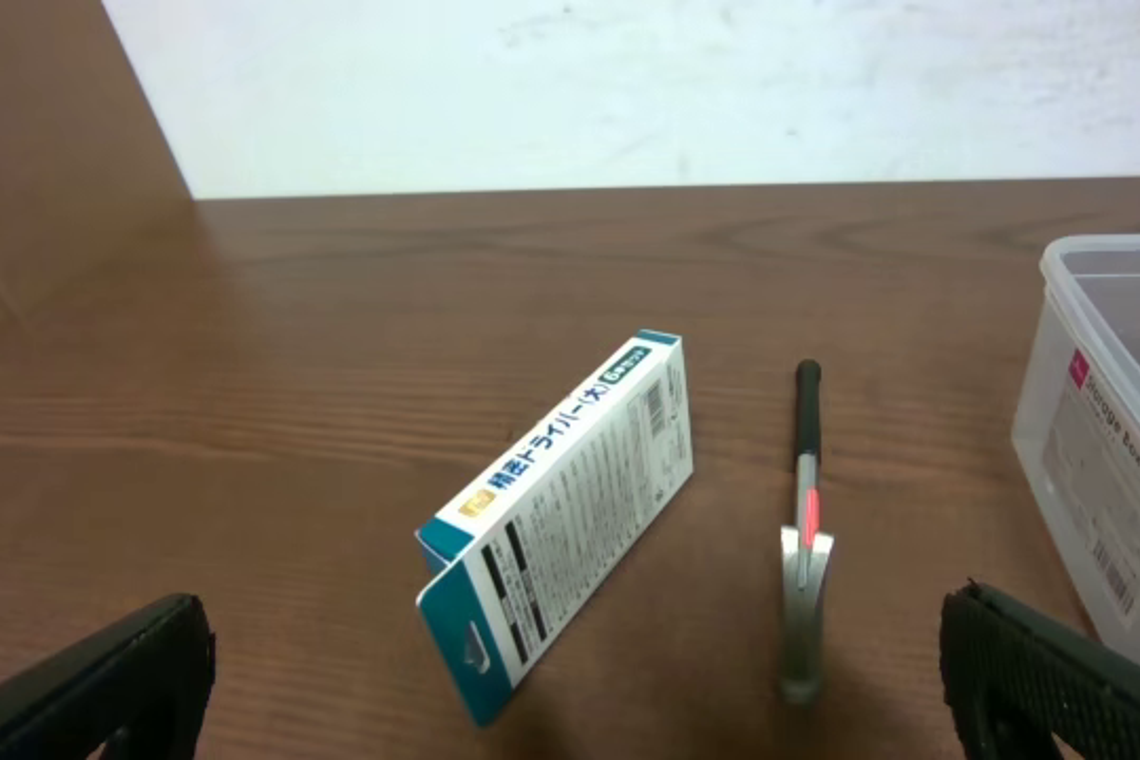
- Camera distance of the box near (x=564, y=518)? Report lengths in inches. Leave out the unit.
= 9.7
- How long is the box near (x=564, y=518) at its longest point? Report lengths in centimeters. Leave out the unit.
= 14.5
